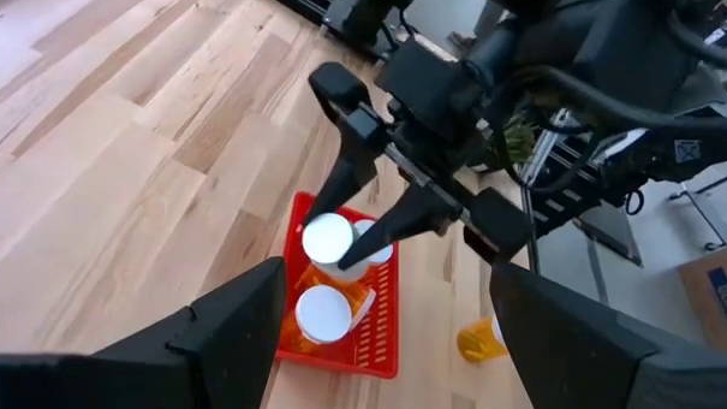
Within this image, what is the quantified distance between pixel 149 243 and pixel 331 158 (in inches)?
9.31

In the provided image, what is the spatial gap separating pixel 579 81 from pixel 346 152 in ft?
0.475

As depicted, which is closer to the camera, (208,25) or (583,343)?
(583,343)

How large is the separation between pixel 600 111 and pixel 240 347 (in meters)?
0.207

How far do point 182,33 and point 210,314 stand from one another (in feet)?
1.711

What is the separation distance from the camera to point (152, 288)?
1.035ft

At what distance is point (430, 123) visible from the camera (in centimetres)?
21.7

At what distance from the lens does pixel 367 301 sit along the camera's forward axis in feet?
1.163

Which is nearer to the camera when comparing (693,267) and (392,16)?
(392,16)

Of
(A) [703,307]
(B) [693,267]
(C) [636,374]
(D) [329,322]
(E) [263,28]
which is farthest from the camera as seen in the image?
(B) [693,267]

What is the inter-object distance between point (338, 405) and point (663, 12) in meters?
0.353

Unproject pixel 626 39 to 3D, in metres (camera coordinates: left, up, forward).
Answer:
(-0.131, 0.082, 0.196)

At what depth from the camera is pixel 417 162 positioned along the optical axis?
0.260 meters

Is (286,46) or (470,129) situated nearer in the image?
(470,129)

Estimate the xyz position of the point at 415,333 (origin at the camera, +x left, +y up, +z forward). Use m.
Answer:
(-0.055, -0.139, 0.416)

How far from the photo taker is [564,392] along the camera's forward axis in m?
0.079

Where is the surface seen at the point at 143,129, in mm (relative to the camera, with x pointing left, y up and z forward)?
(222, 76, 390)

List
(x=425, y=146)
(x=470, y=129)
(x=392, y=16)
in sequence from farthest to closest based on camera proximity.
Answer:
(x=392, y=16) > (x=425, y=146) > (x=470, y=129)

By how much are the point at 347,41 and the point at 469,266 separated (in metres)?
0.414

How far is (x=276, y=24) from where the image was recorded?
1.956 ft

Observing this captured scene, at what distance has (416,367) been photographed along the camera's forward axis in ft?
1.295

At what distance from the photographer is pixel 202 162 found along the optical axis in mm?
402

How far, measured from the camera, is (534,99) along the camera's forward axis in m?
0.245
